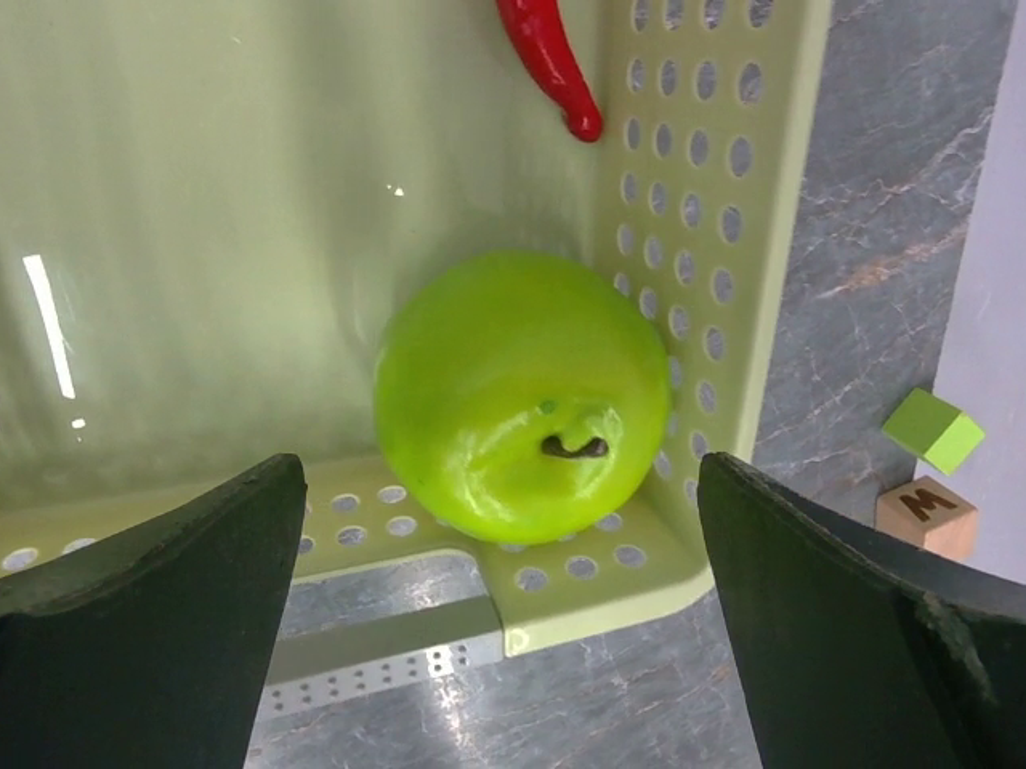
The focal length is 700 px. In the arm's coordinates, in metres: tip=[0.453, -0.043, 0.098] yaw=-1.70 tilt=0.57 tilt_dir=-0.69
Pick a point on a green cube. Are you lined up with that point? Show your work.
Green cube: pixel (929, 425)
Going straight down, the gripper lands at: (480, 433)
Offset right in the image ≈ 0.215 m
Offset up in the image ≈ -0.058 m
Image right, in the arm's axes = (cos(yaw), sin(yaw)) = (cos(-1.70), sin(-1.70)) = (-0.129, -0.992)
Image up, in the arm's axes = (-sin(yaw), cos(yaw)) = (0.992, -0.129)
Move = offset right × image right + offset up × image up = 0.215 × (-0.129, -0.992) + (-0.058) × (0.992, -0.129) = (-0.085, -0.206) m
Target = tip + move = (0.453, -0.043) + (-0.085, -0.206) = (0.368, -0.249) m
Distance to move = √((-0.085)² + (-0.206)²) = 0.223 m
Lined up (within 0.02 m)? 0.223 ≥ 0.02, so no
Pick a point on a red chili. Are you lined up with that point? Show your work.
Red chili: pixel (552, 64)
Going straight down, the gripper lands at: (480, 433)
Offset right in the image ≈ 0.036 m
Offset up in the image ≈ 0.080 m
Image right, in the arm's axes = (cos(yaw), sin(yaw)) = (cos(-1.70), sin(-1.70)) = (-0.129, -0.992)
Image up, in the arm's axes = (-sin(yaw), cos(yaw)) = (0.992, -0.129)
Move = offset right × image right + offset up × image up = 0.036 × (-0.129, -0.992) + 0.080 × (0.992, -0.129) = (0.075, -0.046) m
Target = tip + move = (0.453, -0.043) + (0.075, -0.046) = (0.528, -0.089) m
Distance to move = √(0.075² + (-0.046)²) = 0.088 m
Lined up (within 0.02 m)? 0.088 ≥ 0.02, so no
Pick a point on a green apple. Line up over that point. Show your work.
Green apple: pixel (523, 399)
Going straight down, the gripper lands at: (480, 433)
Offset right in the image ≈ 0.010 m
Offset up in the image ≈ 0.007 m
Image right, in the arm's axes = (cos(yaw), sin(yaw)) = (cos(-1.70), sin(-1.70)) = (-0.129, -0.992)
Image up, in the arm's axes = (-sin(yaw), cos(yaw)) = (0.992, -0.129)
Move = offset right × image right + offset up × image up = 0.010 × (-0.129, -0.992) + 0.007 × (0.992, -0.129) = (0.006, -0.011) m
Target = tip + move = (0.453, -0.043) + (0.006, -0.011) = (0.459, -0.054) m
Distance to move = √(0.006² + (-0.011)²) = 0.013 m
Already lined up (within 0.02 m)? 0.013 < 0.02, so yes
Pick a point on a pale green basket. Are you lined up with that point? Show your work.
Pale green basket: pixel (159, 188)
Going straight down, the gripper lands at: (480, 433)
Offset right in the image ≈ -0.067 m
Offset up in the image ≈ 0.051 m
Image right, in the arm's axes = (cos(yaw), sin(yaw)) = (cos(-1.70), sin(-1.70)) = (-0.129, -0.992)
Image up, in the arm's axes = (-sin(yaw), cos(yaw)) = (0.992, -0.129)
Move = offset right × image right + offset up × image up = -0.067 × (-0.129, -0.992) + 0.051 × (0.992, -0.129) = (0.059, 0.060) m
Target = tip + move = (0.453, -0.043) + (0.059, 0.060) = (0.512, 0.017) m
Distance to move = √(0.059² + 0.060²) = 0.084 m
Lined up (within 0.02 m)? 0.084 ≥ 0.02, so no
